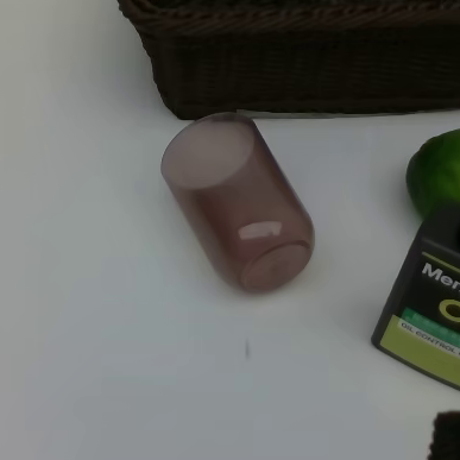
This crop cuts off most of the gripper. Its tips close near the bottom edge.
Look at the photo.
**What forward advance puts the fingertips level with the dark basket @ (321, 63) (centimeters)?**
39.6

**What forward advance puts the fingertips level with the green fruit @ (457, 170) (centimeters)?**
32.4

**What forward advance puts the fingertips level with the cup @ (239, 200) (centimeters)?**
28.8

